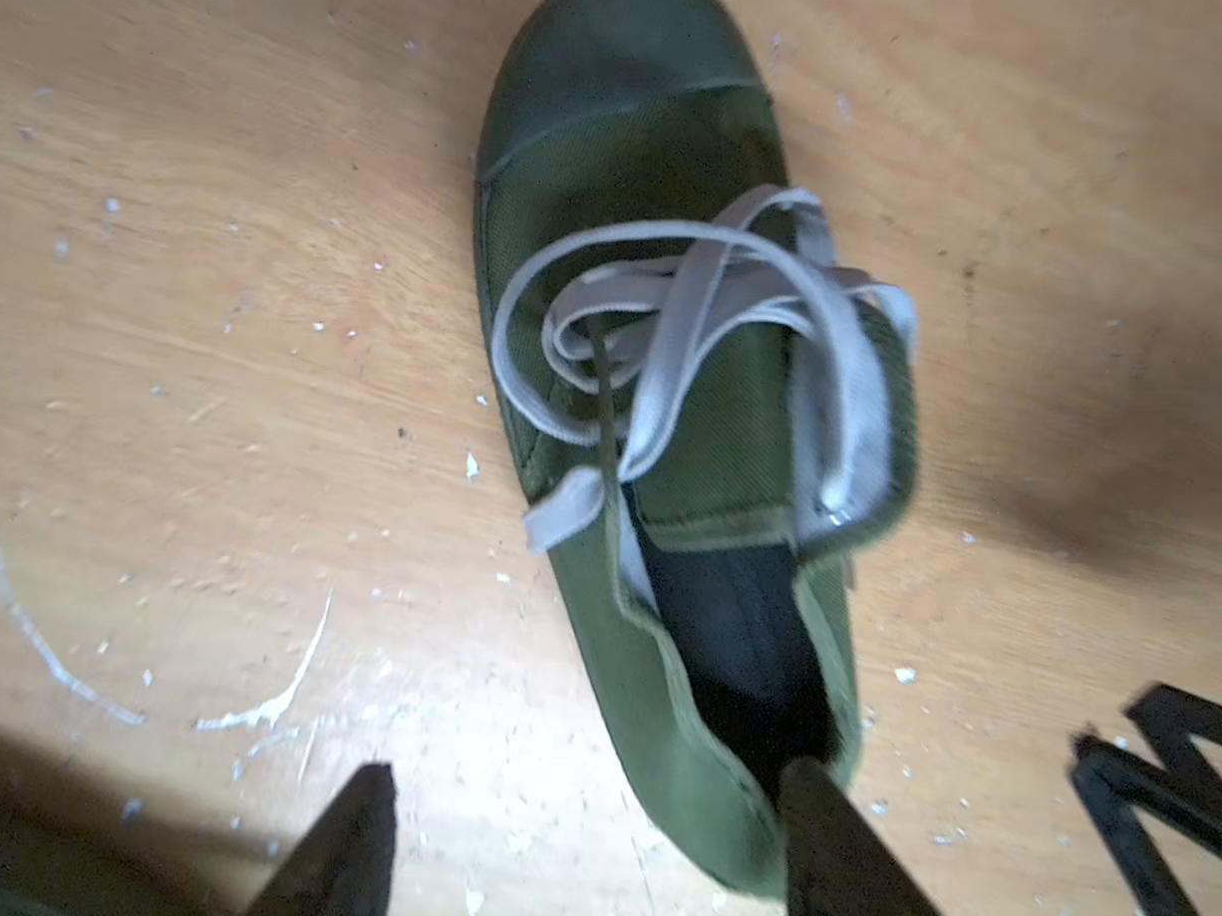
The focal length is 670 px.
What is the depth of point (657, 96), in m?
0.185
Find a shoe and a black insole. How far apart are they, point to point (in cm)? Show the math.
Shoe: at (707, 477), depth ≈ 17.8 cm
Black insole: at (727, 611), depth ≈ 18.6 cm
Offset in the image plane ≈ 3.6 cm
Depth offset = 18.6 - 17.8 = 0.8 cm
Total distance = √(offset in the image plane² + depth offset²) = √(3.6² + 0.8²) = 3.7 cm
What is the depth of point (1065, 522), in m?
0.283
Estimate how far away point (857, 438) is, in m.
0.168
